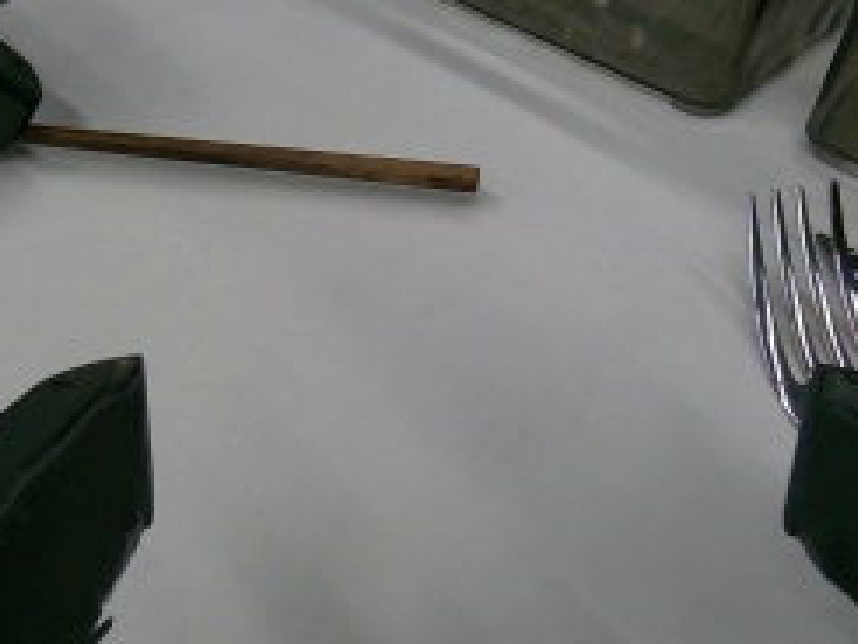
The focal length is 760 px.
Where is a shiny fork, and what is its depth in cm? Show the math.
Pixel: (807, 306)
Edge pixels: (758, 313), (850, 289)
Apparent span = sqrt((850 - 758)**2 + (313 - 289)**2) = 95 px
Actual span ~ 2.1 cm
Distance from the camera = focal length * actual span / apparent span = 760 * 2.1 / 95 = 16.8 cm
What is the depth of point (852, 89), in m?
0.18
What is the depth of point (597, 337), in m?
0.17
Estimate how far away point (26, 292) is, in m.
0.20
